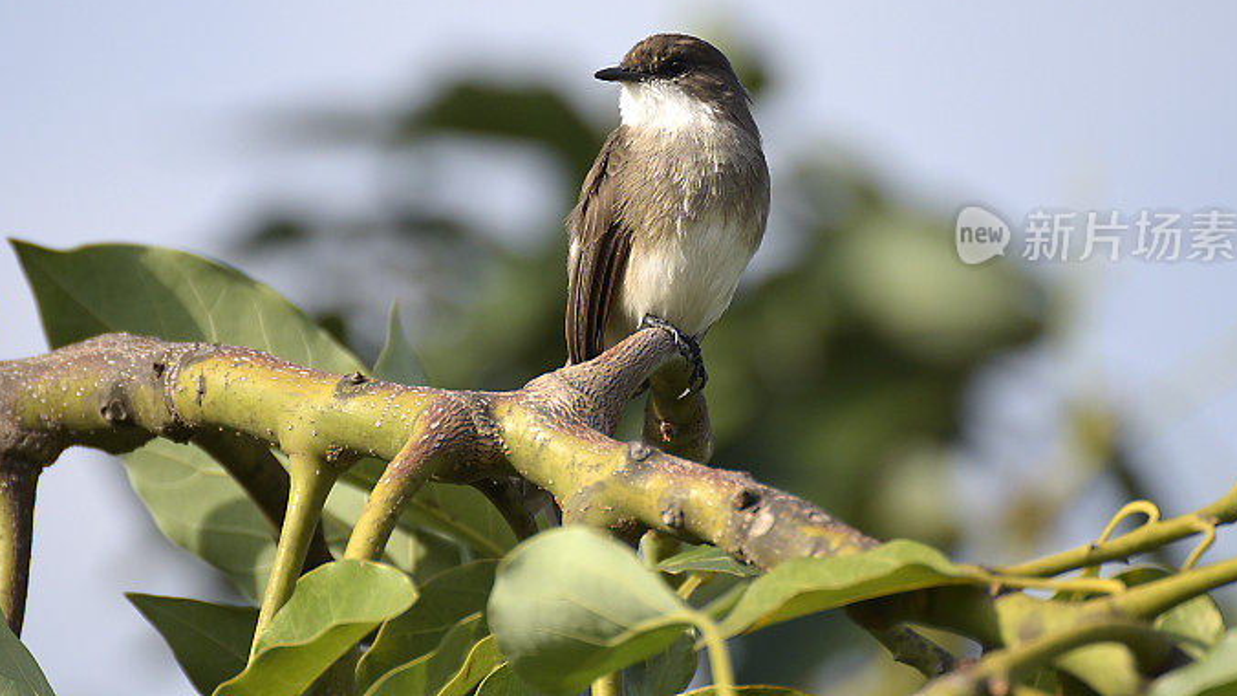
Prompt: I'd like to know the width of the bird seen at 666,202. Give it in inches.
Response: Roughly 2.5 inches.

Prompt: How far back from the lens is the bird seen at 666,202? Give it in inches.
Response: Roughly 30.2 inches.

